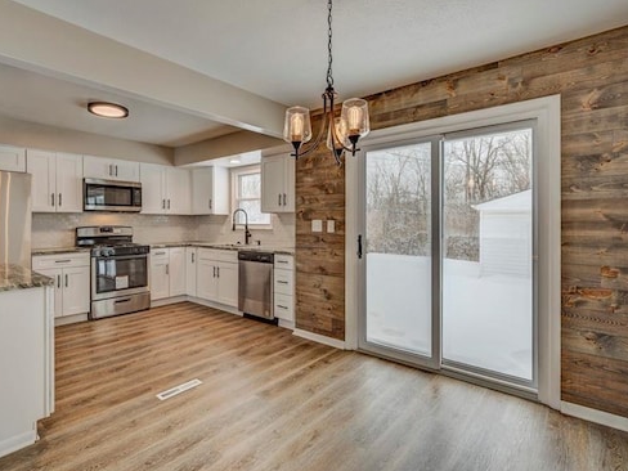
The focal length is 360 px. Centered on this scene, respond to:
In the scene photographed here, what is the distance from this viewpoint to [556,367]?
2666mm

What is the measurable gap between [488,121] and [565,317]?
1.52 m

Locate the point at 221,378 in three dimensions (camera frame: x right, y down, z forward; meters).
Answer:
(-0.77, 1.18, 2.90)

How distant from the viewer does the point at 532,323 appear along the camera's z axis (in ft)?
9.22

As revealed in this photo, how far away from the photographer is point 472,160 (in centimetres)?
304

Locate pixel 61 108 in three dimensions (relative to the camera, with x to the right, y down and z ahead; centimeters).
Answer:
(-277, -139, 364)

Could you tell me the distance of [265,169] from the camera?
4.71 metres

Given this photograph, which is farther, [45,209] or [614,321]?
[45,209]

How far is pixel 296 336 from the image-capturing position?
409 cm

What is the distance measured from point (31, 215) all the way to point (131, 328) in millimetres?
1883

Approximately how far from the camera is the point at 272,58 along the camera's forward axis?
2.68 meters

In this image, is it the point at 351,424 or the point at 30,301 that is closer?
the point at 30,301

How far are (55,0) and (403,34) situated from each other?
2111 mm

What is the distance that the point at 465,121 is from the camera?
299cm

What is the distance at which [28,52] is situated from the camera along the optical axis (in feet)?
6.27

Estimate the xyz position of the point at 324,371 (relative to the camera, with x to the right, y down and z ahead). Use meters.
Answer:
(0.08, 1.19, 3.17)

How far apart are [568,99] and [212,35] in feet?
8.01

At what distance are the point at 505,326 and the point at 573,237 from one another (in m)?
0.83

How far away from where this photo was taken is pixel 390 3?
2061mm

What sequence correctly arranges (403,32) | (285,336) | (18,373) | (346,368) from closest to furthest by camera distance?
(18,373)
(403,32)
(346,368)
(285,336)

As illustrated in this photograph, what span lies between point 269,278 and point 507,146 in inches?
114

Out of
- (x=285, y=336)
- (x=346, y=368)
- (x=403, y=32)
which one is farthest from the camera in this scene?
(x=285, y=336)
